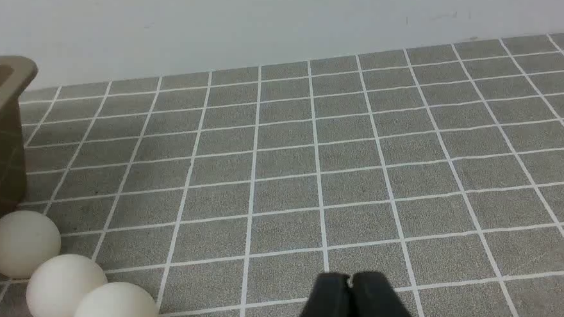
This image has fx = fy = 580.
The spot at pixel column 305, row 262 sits 0.348 m from the camera.
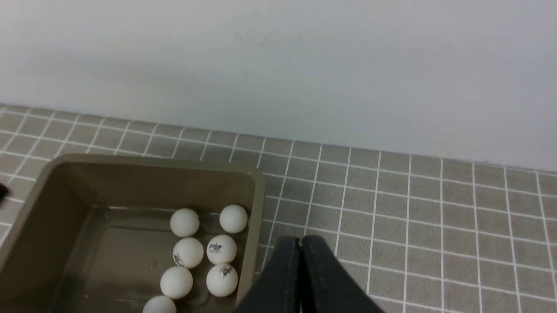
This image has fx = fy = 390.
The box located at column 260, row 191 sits 0.491 m from the camera.
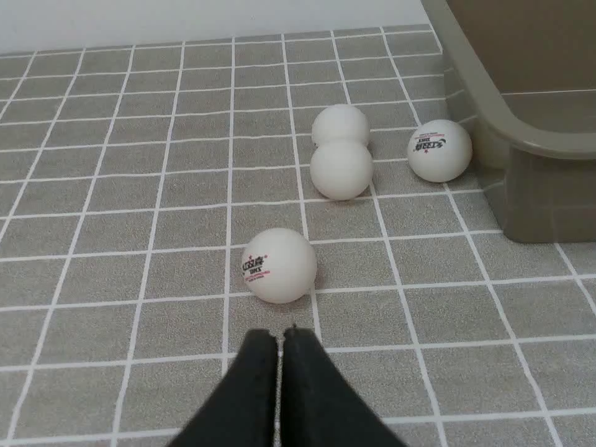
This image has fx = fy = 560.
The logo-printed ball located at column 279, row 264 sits 0.280 m from the camera.
